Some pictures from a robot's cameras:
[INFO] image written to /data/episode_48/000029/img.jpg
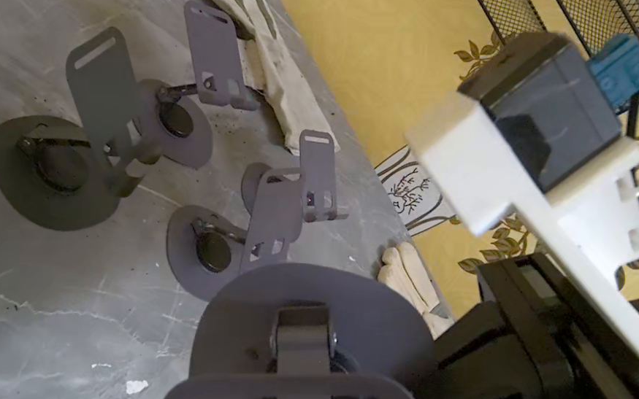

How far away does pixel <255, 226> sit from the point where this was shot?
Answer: 35.4 cm
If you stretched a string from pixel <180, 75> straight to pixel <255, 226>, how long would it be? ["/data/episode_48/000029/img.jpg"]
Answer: 20.9 cm
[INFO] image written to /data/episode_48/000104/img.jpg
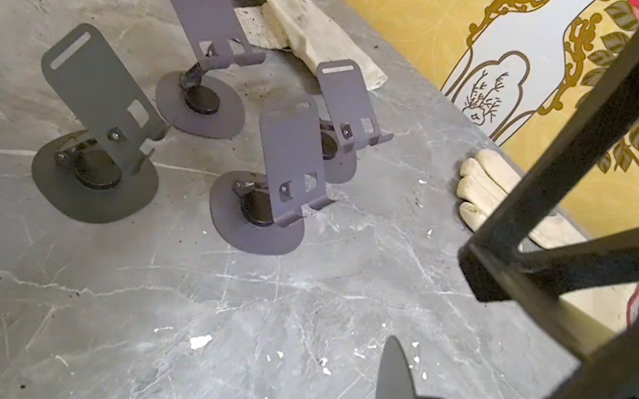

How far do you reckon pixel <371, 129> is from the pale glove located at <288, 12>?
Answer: 21.6 cm
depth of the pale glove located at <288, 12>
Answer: 60.4 cm
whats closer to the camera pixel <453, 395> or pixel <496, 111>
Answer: Pixel <453, 395>
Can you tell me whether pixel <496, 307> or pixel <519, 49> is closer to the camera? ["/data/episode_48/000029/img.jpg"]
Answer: Pixel <519, 49>
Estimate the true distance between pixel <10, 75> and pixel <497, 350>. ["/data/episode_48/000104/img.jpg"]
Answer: 46.9 cm
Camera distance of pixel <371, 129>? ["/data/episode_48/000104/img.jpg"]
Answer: 47.2 cm
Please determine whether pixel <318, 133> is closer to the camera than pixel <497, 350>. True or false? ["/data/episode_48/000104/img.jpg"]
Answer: True
